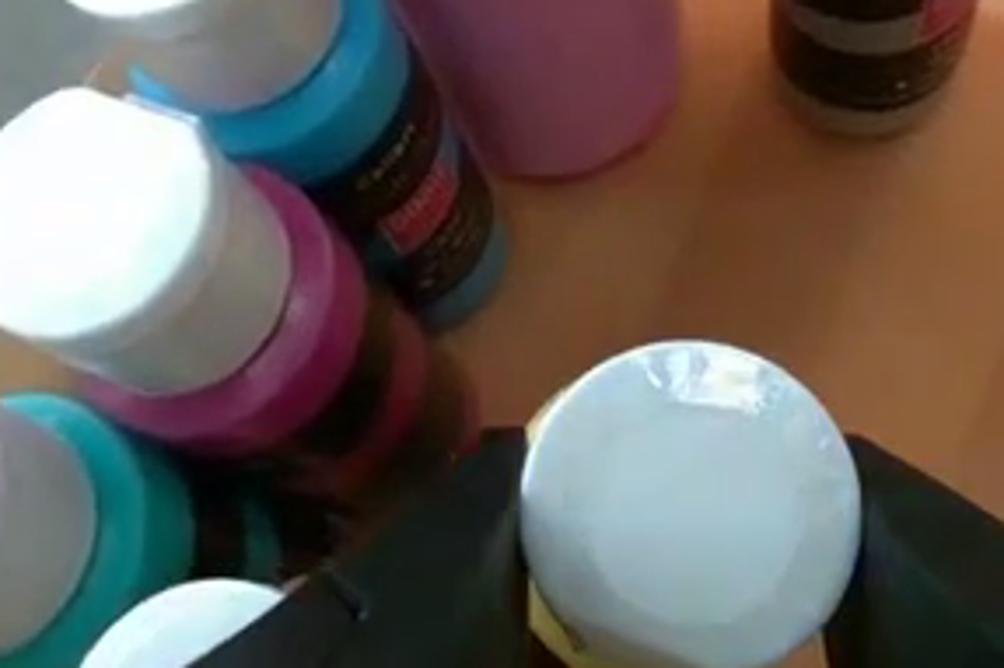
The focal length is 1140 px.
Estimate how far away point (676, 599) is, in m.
0.087
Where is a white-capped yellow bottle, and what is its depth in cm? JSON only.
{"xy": [687, 529], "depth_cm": 8.8}
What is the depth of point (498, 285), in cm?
20.3
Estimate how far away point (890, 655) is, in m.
0.085
